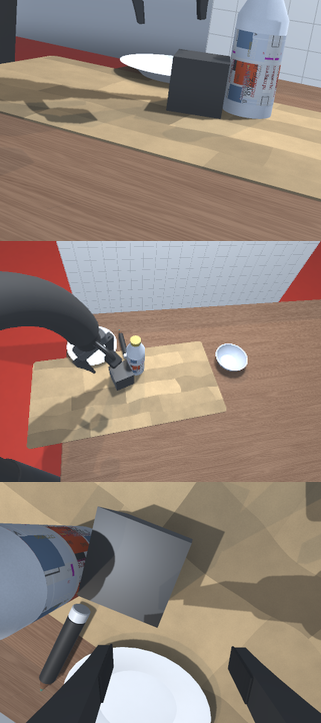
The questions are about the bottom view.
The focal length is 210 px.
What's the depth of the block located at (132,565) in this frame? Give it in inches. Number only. 5.2
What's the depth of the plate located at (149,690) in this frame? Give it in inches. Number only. 9.1
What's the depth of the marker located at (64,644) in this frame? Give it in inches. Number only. 8.3
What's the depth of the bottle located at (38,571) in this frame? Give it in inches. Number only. 4.0
